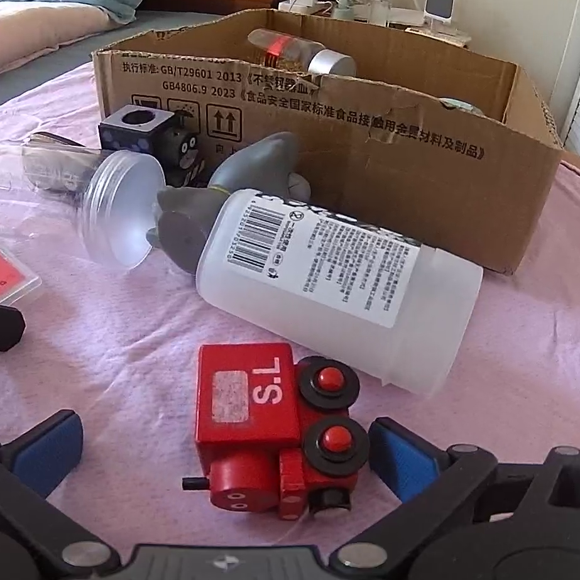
(1) Based on the image, is the white bottle at (336, 288) more than 60 mm across?
(A) Yes
(B) No
Solution: B
(2) in the photo, does the red toy train at (273, 435) have to go down or up to get to the white bottle at (336, 288)?
(A) down
(B) up
Solution: B
